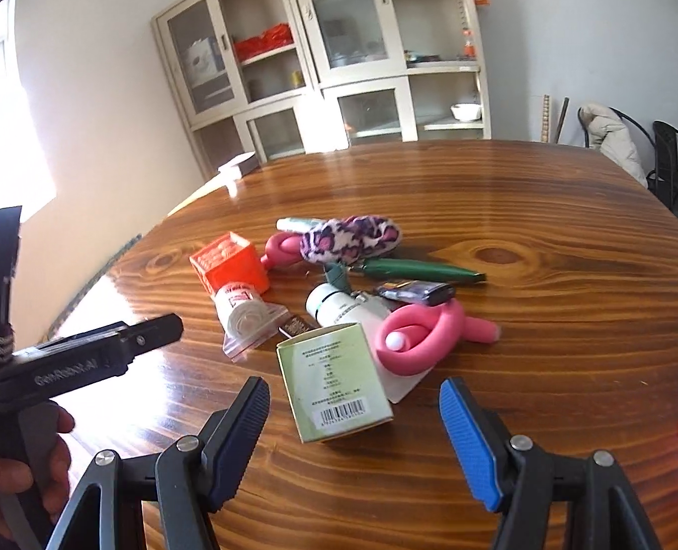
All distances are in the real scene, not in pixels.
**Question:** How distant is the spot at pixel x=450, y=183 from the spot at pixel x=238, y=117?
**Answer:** 1555 mm

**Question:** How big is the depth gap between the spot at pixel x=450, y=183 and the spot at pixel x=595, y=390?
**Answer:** 273 mm

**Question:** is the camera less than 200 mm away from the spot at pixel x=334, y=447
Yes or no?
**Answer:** Yes

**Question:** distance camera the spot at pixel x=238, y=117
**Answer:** 1543 mm

